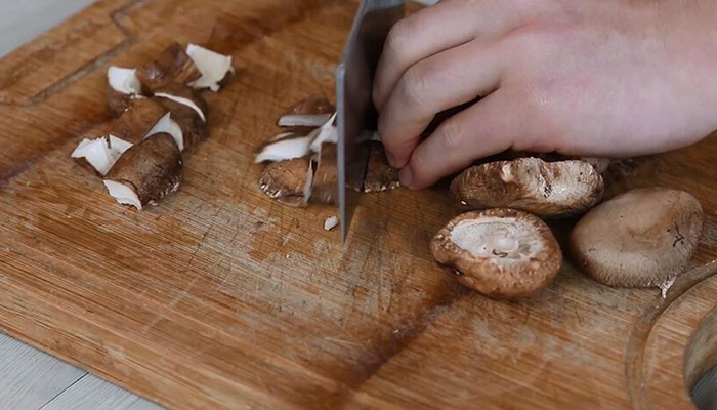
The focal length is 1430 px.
> What's the real length of the whole mushroom seen at <638, 237>, longest dimension?
(1) 71 mm
(2) 47 mm
(2) 47 mm
